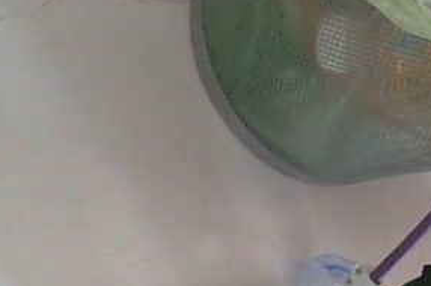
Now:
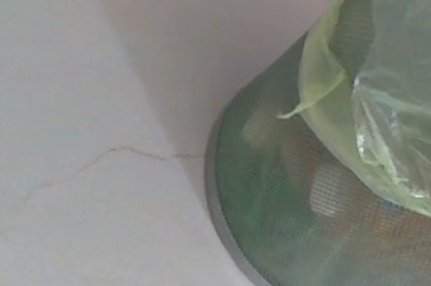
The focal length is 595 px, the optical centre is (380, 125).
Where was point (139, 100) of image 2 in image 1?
out of view
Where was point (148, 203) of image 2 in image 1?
[124, 50]
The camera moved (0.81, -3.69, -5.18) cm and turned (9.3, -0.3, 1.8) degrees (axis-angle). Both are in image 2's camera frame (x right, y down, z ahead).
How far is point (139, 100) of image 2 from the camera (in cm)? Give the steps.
In image 1: out of view, so can't triangulate
Depth by eye ≈ 43.7 cm
